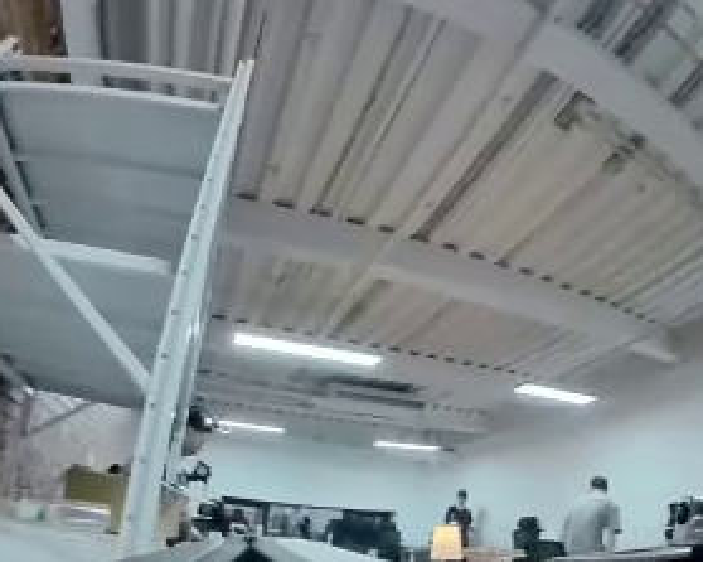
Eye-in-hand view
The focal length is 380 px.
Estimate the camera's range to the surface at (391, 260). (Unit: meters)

2.581 m

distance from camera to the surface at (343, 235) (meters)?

2.502 m

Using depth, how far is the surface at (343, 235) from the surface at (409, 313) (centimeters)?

125.8 cm

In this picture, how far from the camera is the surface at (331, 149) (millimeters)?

2132 mm

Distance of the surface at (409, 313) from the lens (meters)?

3.465 m

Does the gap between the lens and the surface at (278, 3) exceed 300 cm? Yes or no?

no

